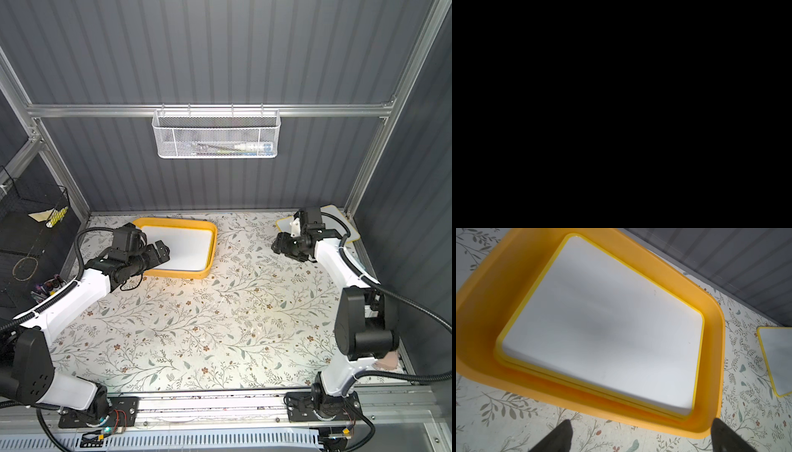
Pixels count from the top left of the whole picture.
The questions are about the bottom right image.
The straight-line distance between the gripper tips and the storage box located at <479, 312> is 196 mm.
